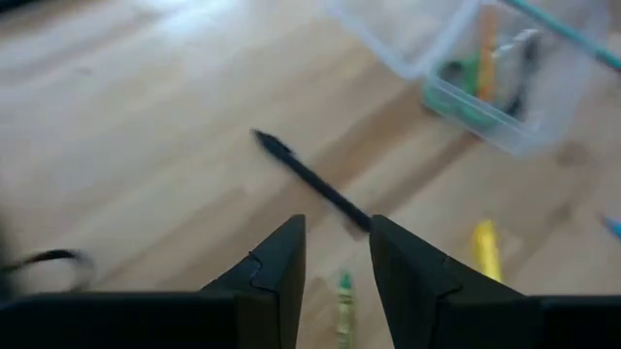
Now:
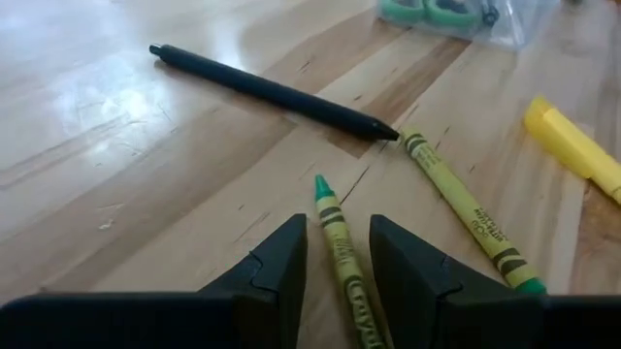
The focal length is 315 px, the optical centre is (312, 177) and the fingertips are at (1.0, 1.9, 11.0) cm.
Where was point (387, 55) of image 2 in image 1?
[414, 146]
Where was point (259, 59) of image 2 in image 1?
[316, 143]
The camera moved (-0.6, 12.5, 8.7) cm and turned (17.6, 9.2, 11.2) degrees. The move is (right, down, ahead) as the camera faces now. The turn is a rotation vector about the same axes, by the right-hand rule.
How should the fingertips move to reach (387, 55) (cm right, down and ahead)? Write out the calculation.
Same point in image 1: (414, 146)
Lens distortion: small
Without the rotation = (414, 146) rotated by (-17.6, -9.2, -11.2) degrees = (363, 229)
Parallax in y = 229 - 55 = 174 px
Pixels from centre = 229 - 177 = 52 px
Depth = (focal length · move down - pixels from centre · move ahead) / parallax = (315 · 12.5 - 52 · 8.7) / 174 = (3937.5 - 452.4) / 174 = 3485.1 / 174 = 20.0 cm
Right of the camera = (x - centre x) · depth / focal length = (387 - 312) · 20.0 / 315 = 4.8 cm
Down from the camera = (y - centre y) · depth / focal length = (55 - 177) · 20.0 / 315 = -7.7 cm
Offset = (right, down, depth) - fingertips = (4.8, -7.7, 20.0) - (1.0, 1.9, 11.0) = (3.8, -9.6, 9.0) cm
Between the fingers? no
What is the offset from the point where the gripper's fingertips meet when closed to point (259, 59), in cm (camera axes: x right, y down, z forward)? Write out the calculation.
Same point in image 1: (316, 143)
Lens distortion: small
Without the rotation = (316, 143) rotated by (-17.6, -9.2, -11.2) degrees = (267, 245)
Parallax in y = 245 - 59 = 186 px
Pixels from centre = 245 - 177 = 68 px
Depth = (focal length · move down - pixels from centre · move ahead) / parallax = (315 · 12.5 - 68 · 8.7) / 186 = (3937.5 - 591.6) / 186 = 3345.9 / 186 = 18.0 cm
Right of the camera = (x - centre x) · depth / focal length = (259 - 312) · 18.0 / 315 = -3.0 cm
Down from the camera = (y - centre y) · depth / focal length = (59 - 177) · 18.0 / 315 = -6.7 cm
Offset = (right, down, depth) - fingertips = (-3.0, -6.7, 18.0) - (1.0, 1.9, 11.0) = (-4.0, -8.6, 7.0) cm
Between the fingers? no
